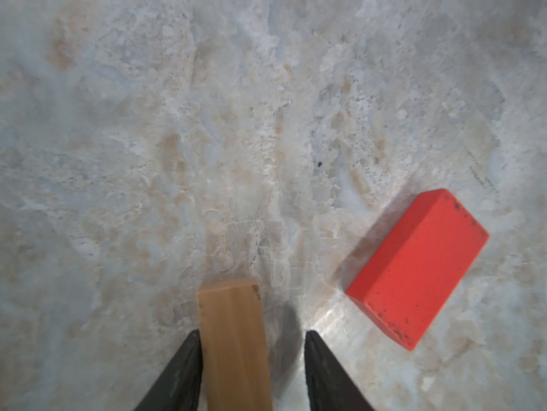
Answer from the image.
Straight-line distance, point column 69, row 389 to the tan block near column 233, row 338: 7.0 cm.
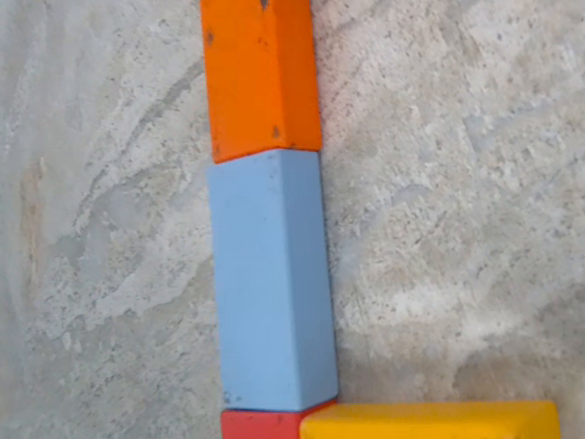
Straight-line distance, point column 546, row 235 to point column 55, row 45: 21.1 cm.
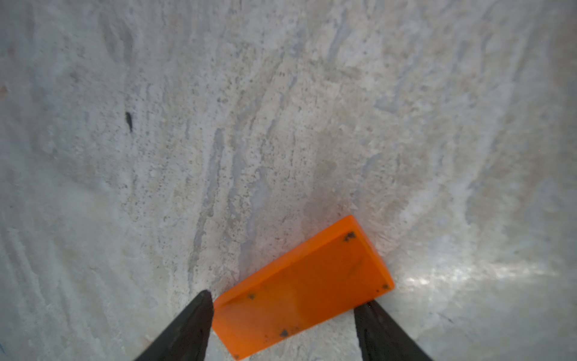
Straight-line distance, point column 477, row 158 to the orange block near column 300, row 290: 8.4 cm.
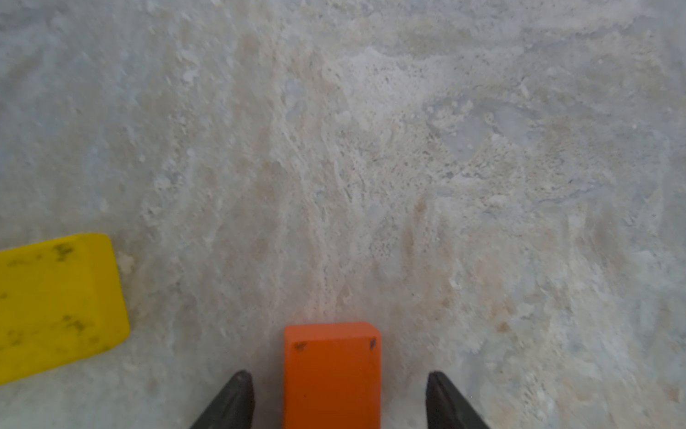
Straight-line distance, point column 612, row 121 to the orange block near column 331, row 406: 16.5 cm.
